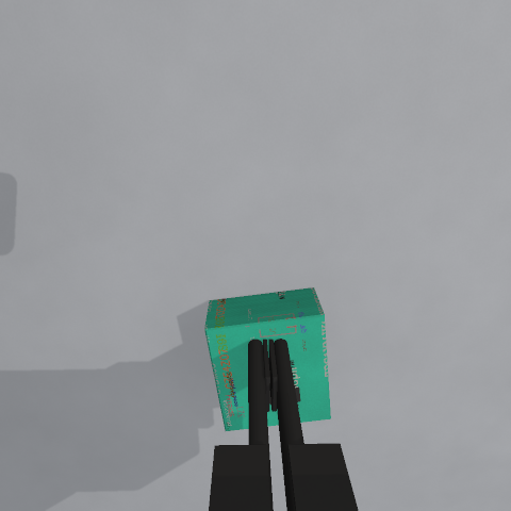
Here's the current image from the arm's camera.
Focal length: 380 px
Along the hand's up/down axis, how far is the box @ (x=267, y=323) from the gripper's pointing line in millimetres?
17 millimeters up.
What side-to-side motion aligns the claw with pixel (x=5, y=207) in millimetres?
126 millimeters left.
